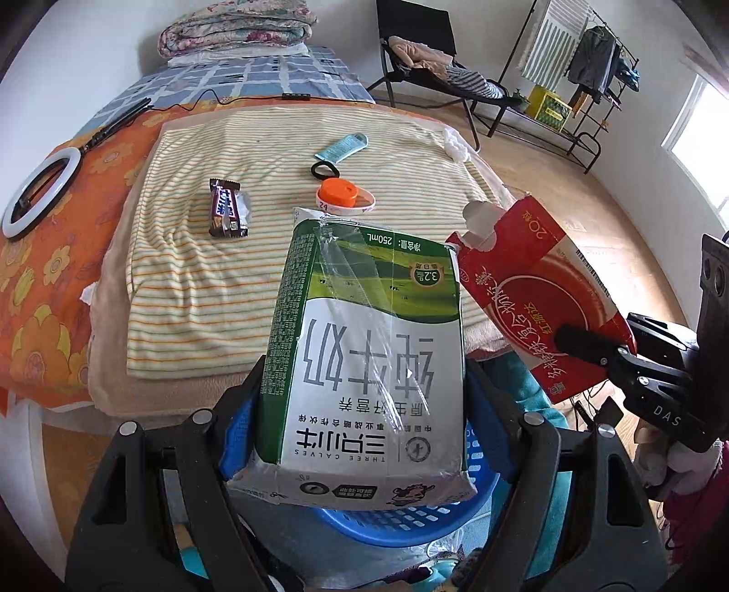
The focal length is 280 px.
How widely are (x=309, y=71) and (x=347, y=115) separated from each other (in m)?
0.554

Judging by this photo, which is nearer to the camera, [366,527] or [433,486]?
[433,486]

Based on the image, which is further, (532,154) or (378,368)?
(532,154)

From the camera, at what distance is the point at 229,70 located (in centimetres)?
70.8

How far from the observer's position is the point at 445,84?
2.782 ft

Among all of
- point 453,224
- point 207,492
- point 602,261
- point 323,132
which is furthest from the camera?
point 602,261

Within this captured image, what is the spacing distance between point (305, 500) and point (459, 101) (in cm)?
182.8

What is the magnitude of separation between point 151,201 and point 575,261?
0.428 meters

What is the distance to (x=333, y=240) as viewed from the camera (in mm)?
106

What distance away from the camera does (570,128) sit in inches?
66.61

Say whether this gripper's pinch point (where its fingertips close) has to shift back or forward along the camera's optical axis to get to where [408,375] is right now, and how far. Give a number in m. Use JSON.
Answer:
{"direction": "back", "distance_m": 0.044}

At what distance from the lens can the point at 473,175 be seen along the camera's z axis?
47.5cm

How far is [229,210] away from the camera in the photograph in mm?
265

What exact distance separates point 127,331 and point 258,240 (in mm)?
162

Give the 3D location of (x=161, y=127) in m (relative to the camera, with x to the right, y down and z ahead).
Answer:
(-0.394, -0.309, 0.369)

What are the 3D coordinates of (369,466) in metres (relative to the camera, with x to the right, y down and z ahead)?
(0.001, 0.051, 0.068)

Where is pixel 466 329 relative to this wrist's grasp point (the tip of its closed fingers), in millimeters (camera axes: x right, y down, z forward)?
(105, 9, 145)

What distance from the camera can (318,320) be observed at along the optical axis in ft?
0.292

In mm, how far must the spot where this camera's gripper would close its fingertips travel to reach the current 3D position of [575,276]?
132

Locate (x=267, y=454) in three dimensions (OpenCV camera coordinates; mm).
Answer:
(-27, 47, 65)

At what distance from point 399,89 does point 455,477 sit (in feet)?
6.799

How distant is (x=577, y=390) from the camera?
13.9cm

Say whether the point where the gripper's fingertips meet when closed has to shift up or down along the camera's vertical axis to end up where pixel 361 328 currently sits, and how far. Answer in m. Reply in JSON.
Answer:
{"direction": "up", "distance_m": 0.021}

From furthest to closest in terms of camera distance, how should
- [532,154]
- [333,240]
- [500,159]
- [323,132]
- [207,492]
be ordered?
[532,154] → [500,159] → [323,132] → [333,240] → [207,492]

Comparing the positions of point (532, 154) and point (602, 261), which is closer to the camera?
point (602, 261)

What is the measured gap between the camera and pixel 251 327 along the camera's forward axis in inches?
8.83

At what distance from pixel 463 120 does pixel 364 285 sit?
1.982 m
